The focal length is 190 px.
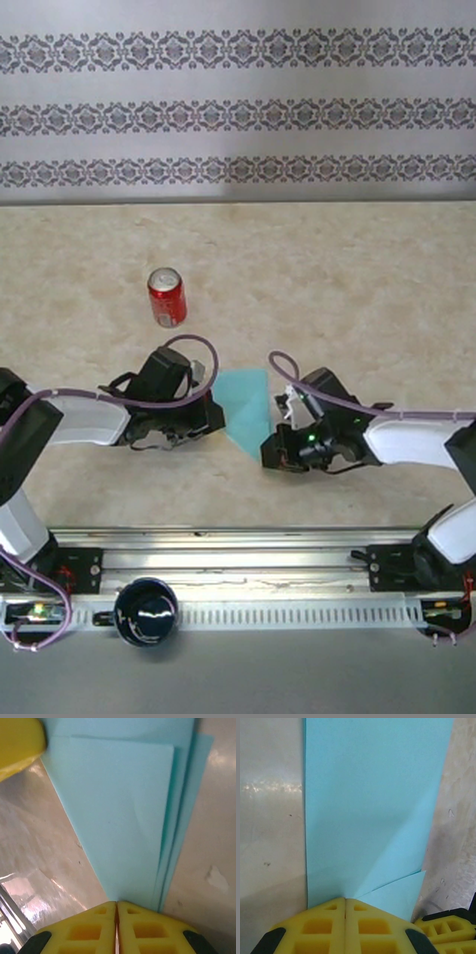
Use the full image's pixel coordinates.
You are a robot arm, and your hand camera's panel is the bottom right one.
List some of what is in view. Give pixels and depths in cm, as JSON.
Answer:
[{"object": "paper", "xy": [371, 806], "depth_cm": 9.4}]

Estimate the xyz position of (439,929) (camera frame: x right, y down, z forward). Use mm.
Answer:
(67, 77, 163)

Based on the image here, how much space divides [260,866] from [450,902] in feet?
0.837

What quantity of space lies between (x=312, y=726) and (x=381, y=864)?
78 millimetres

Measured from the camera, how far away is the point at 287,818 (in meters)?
0.063

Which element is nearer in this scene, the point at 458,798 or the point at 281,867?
the point at 281,867

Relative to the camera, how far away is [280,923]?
0.213 ft

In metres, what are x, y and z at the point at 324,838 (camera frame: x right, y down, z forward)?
(-0.014, 0.001, 0.077)

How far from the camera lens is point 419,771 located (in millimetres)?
120

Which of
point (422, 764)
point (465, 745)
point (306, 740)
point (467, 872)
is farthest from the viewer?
point (467, 872)

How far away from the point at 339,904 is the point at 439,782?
0.113 meters

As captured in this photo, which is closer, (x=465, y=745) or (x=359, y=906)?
(x=359, y=906)

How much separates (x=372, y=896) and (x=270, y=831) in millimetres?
75

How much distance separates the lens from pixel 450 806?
0.172 m

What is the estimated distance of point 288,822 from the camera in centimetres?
6.4

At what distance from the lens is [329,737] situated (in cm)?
6.7

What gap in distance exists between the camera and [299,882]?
0.238 ft

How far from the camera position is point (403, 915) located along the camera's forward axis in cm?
15.4
